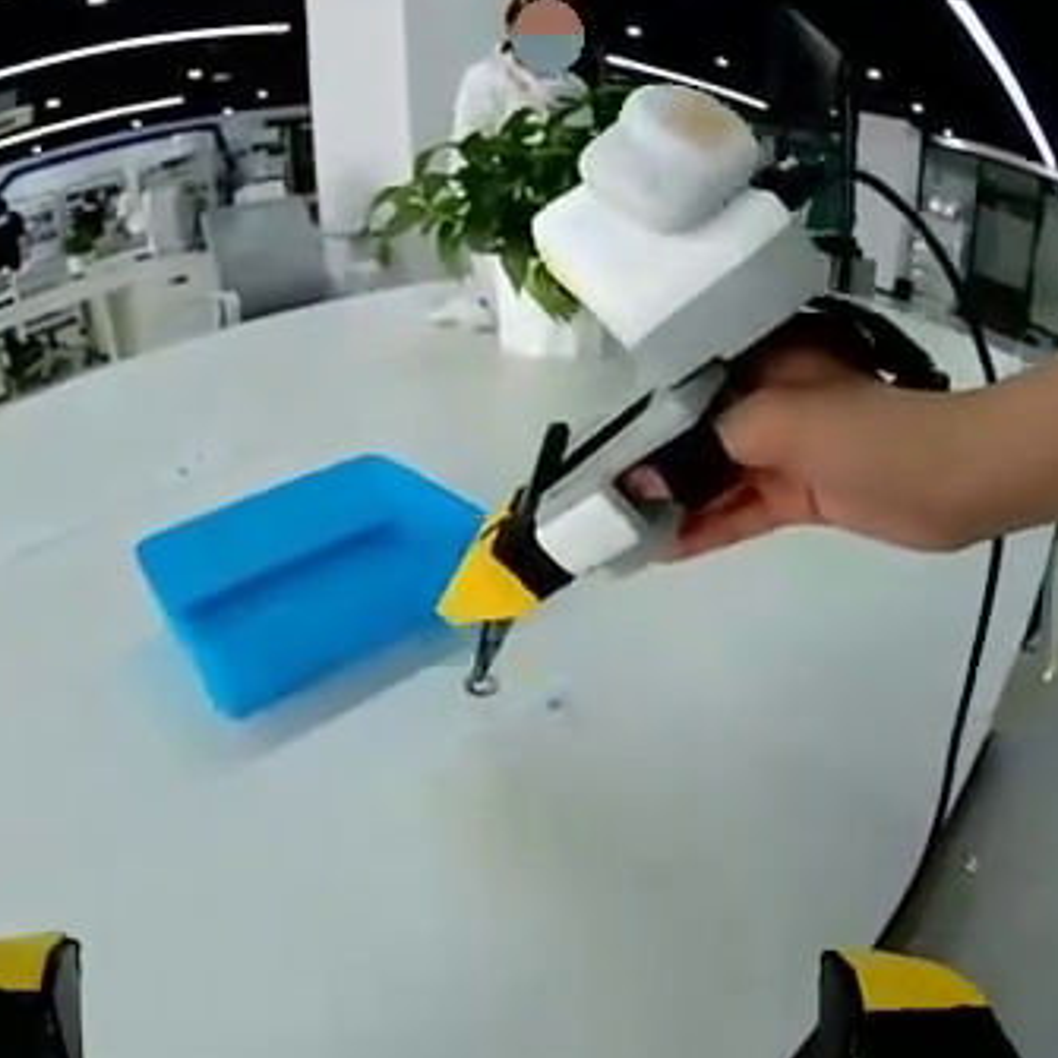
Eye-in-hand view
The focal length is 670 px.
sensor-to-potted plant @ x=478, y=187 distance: 617 mm
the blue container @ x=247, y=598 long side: 185 mm
